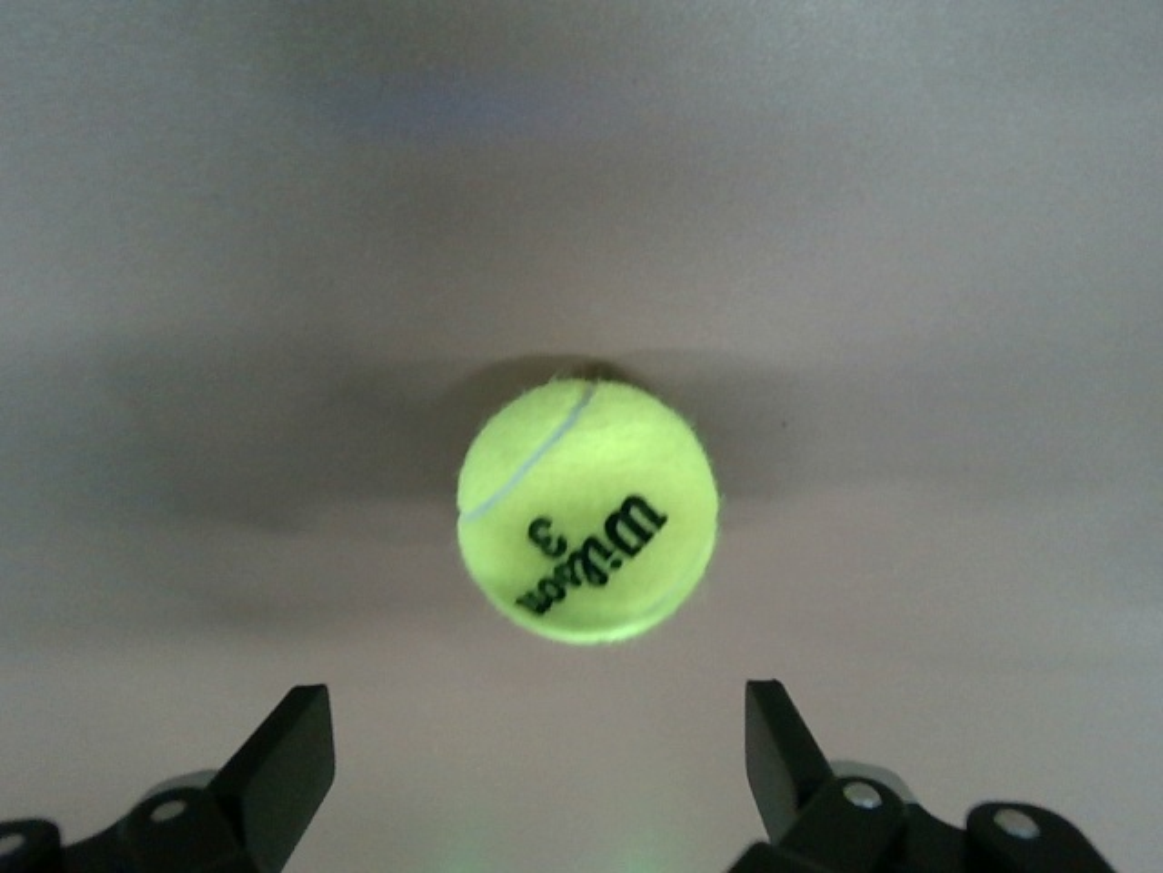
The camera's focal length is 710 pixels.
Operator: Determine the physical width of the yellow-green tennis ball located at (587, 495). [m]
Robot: The yellow-green tennis ball located at (587, 495): about 0.062 metres.
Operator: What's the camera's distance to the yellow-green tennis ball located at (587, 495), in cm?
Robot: It's 15.6 centimetres away.
